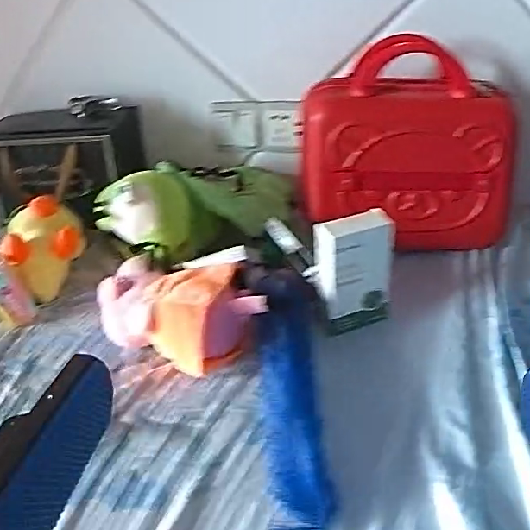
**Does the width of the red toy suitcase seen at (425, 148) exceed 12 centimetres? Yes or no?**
yes

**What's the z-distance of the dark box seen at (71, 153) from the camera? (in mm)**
It's 754 millimetres away.

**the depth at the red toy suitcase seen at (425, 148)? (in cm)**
Around 66.0 centimetres.

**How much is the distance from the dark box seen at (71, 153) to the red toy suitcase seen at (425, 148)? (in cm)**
Approximately 52.2 centimetres.

